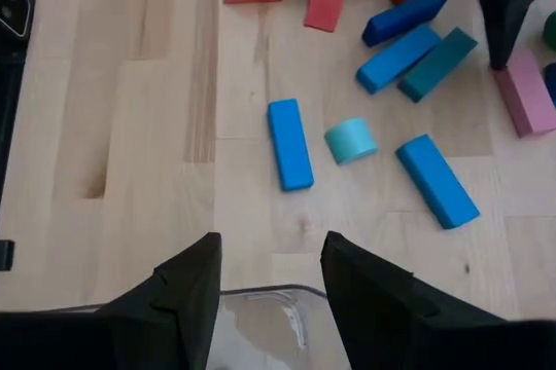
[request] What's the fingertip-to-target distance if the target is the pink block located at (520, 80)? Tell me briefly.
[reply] 0.297 metres in a straight line.
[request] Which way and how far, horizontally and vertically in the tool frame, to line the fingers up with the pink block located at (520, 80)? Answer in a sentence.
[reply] You'd move 0.219 metres right and 0.041 metres up.
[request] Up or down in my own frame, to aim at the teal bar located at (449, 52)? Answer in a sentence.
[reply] That's a move up.
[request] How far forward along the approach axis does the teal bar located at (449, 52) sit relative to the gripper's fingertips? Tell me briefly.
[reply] 0.213 metres ahead.
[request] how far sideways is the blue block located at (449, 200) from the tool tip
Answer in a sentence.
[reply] I'd say 0.146 metres right.
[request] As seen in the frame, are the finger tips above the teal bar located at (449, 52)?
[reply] No.
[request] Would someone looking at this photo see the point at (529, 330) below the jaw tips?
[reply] Yes.
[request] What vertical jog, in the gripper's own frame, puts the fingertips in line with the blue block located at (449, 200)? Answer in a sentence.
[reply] It's 0.045 metres down.
